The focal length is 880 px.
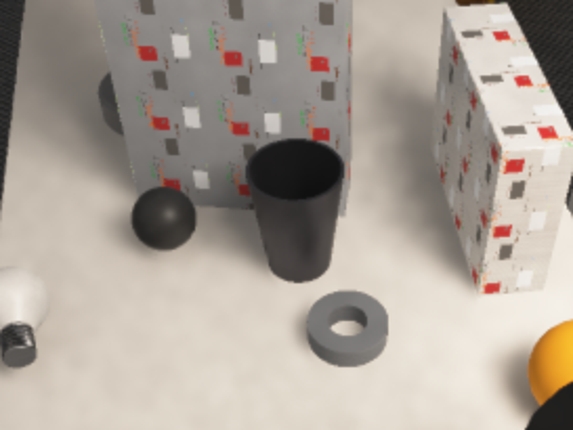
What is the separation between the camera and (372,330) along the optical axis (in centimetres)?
69.3

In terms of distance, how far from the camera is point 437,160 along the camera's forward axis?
0.857 metres

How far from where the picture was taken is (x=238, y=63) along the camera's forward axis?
2.367ft

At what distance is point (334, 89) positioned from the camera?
2.370 ft

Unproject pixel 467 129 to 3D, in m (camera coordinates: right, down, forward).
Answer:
(0.151, -0.072, 0.730)

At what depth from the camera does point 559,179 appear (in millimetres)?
654

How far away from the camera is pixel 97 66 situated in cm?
101.8

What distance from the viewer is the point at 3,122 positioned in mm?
2099

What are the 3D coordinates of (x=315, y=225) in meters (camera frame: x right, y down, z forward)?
(0.024, 0.008, 0.707)

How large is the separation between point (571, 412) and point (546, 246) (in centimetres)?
29.8

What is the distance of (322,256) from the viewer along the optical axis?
2.440ft

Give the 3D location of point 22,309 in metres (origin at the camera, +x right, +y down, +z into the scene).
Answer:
(-0.204, 0.074, 0.693)

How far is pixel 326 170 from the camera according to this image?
2.428 feet
